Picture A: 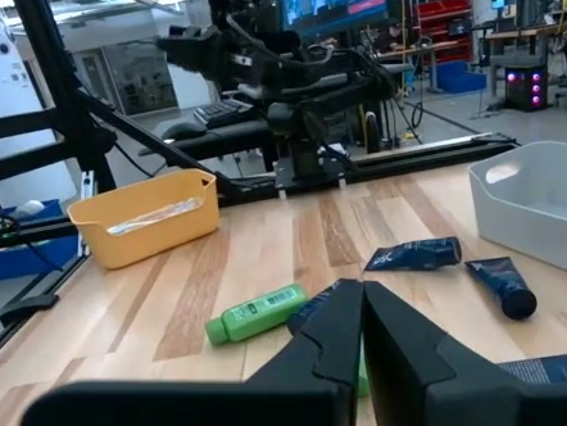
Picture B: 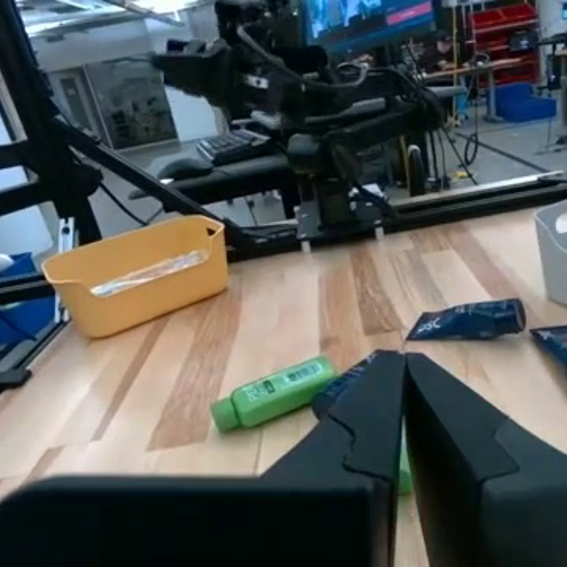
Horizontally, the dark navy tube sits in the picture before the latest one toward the right.
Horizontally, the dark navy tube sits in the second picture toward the right.
